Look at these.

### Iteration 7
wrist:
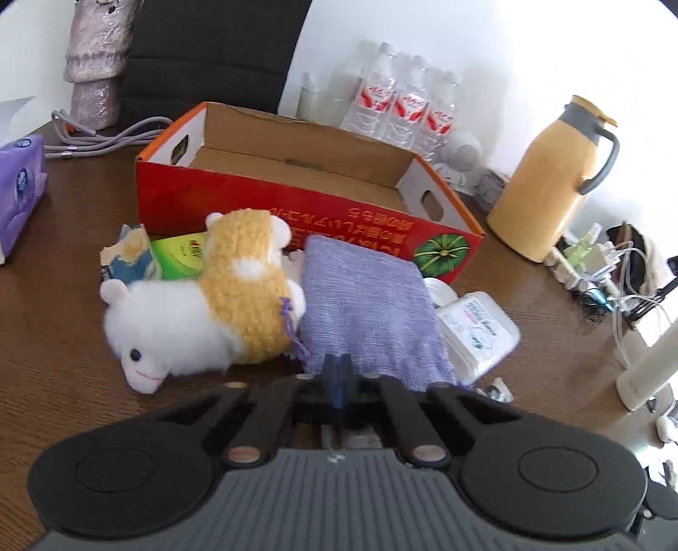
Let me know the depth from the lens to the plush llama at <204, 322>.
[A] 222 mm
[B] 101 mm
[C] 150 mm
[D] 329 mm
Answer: [C] 150 mm
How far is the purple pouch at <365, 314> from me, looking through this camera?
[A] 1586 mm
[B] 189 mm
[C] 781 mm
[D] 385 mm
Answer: [B] 189 mm
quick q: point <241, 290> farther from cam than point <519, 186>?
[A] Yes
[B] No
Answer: [B] No

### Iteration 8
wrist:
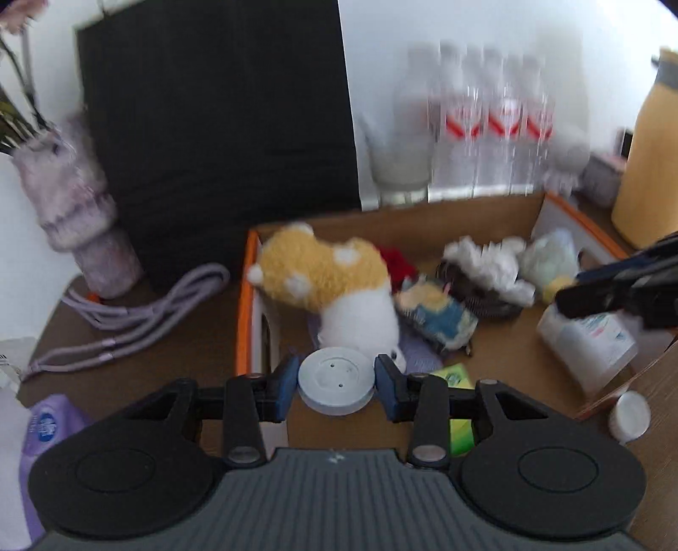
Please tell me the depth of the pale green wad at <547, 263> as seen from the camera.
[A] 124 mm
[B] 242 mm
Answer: [B] 242 mm
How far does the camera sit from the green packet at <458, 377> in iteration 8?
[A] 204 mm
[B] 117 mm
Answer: [A] 204 mm
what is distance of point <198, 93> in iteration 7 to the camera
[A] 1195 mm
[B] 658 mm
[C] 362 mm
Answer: [C] 362 mm
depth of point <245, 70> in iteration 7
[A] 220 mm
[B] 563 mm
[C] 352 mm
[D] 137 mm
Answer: [C] 352 mm
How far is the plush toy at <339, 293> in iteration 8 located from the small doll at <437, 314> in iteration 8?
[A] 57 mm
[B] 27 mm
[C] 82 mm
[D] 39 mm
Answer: [C] 82 mm
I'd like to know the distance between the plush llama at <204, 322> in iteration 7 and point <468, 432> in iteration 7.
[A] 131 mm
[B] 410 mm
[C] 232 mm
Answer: [A] 131 mm
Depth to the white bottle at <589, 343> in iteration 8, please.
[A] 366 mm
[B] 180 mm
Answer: [B] 180 mm
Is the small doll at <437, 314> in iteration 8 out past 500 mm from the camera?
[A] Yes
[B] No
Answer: [B] No
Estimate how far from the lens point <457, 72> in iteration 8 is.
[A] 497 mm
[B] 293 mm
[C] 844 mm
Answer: [B] 293 mm
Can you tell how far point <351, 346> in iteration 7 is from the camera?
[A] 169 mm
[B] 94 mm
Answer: [A] 169 mm
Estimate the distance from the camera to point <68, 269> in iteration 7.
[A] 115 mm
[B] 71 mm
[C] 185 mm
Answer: [C] 185 mm
